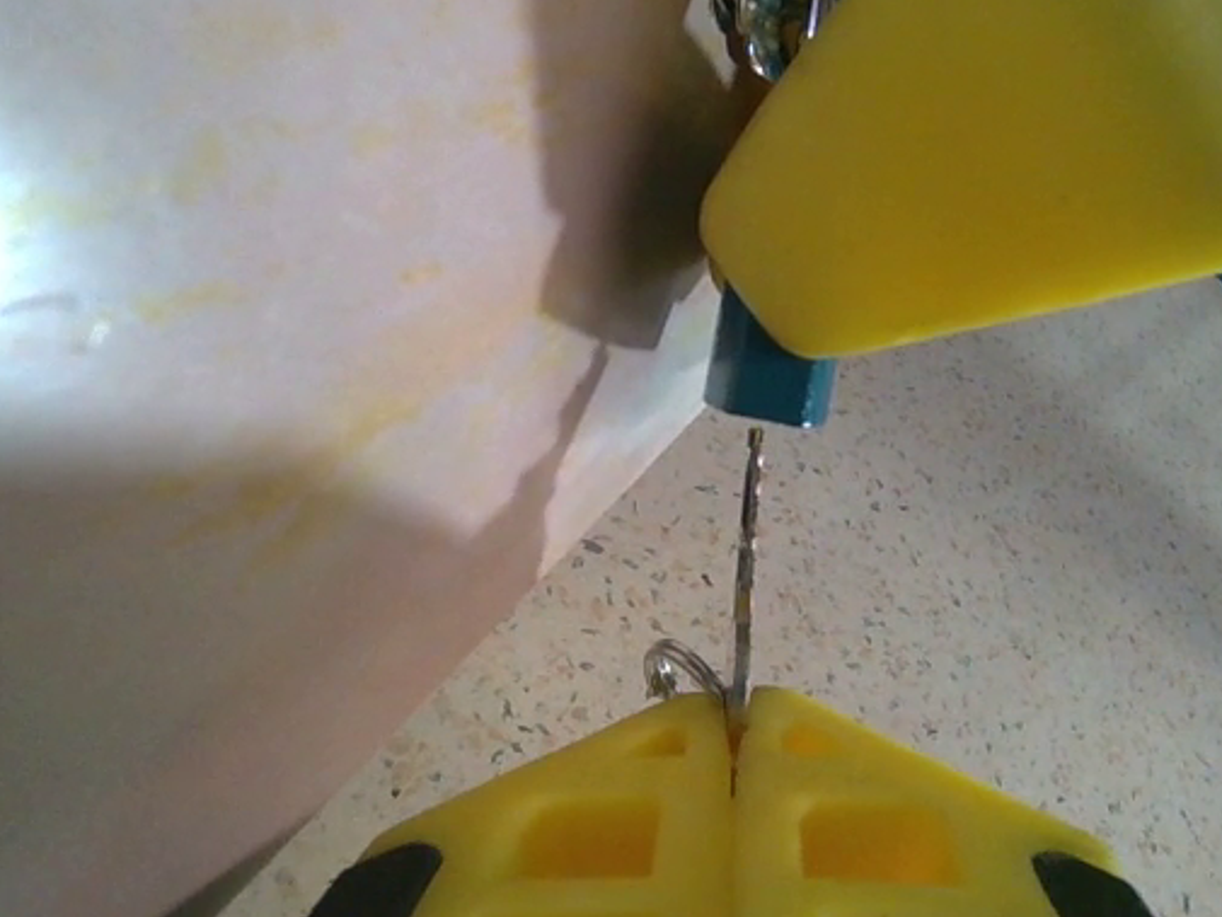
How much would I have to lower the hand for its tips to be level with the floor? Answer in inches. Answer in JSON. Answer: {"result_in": 3.3}
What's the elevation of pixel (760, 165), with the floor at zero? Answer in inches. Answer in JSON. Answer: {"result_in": 5.1}
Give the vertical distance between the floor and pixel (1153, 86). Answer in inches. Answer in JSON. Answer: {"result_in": 5.9}
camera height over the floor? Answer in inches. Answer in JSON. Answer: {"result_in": 6.3}
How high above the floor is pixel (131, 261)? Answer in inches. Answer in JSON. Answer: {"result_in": 4.7}
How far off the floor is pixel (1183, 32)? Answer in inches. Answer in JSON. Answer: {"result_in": 6.0}
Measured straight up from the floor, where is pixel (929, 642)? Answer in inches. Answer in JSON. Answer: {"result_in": 0.0}
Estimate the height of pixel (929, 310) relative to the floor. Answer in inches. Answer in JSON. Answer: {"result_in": 5.1}
